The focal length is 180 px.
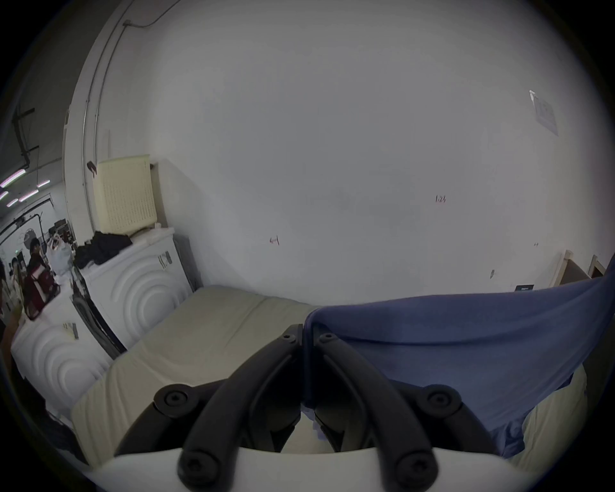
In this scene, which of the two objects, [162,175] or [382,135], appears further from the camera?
[162,175]

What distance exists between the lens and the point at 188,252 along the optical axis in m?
1.051

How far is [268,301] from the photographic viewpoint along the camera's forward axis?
793 millimetres

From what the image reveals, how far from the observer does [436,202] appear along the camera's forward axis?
1.690ft

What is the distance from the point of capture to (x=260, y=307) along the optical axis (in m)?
0.749

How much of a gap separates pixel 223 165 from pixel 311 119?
0.439 m

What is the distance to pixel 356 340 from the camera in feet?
0.425

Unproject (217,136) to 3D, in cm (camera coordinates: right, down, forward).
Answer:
(-41.4, -50.5, 67.4)

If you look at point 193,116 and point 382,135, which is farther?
point 193,116

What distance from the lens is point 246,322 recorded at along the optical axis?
0.666m

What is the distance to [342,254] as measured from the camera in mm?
704

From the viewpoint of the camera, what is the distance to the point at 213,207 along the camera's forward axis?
2.723 feet

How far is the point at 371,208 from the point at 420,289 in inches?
15.73

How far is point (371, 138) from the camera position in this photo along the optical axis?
1.678 feet

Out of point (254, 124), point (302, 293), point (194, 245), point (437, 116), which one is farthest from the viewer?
point (194, 245)

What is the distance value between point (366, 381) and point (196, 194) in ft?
3.453

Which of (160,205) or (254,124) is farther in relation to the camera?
(160,205)

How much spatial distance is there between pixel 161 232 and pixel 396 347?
3.588 feet

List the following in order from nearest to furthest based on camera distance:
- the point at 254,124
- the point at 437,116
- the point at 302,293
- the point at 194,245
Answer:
1. the point at 437,116
2. the point at 254,124
3. the point at 302,293
4. the point at 194,245

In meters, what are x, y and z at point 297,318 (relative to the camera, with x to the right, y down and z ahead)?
(-0.039, 0.286, 0.687)

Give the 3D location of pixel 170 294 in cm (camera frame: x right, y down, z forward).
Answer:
(-77.4, 27.2, 81.5)

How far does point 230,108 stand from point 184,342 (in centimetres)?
98.6

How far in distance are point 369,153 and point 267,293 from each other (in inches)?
31.45
